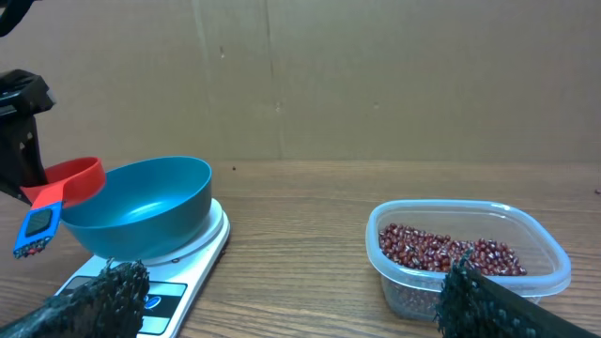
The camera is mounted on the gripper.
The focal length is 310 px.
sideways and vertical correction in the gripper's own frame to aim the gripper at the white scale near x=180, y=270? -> left 132 millimetres, down 174 millimetres
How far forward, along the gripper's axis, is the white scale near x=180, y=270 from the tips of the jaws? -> 187 millimetres
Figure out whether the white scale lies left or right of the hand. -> left
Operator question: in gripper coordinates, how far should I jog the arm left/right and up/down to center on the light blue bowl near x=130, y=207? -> left 232 millimetres, down 151 millimetres
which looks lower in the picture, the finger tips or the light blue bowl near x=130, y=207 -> the finger tips
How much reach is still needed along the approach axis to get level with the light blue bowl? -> 281 millimetres
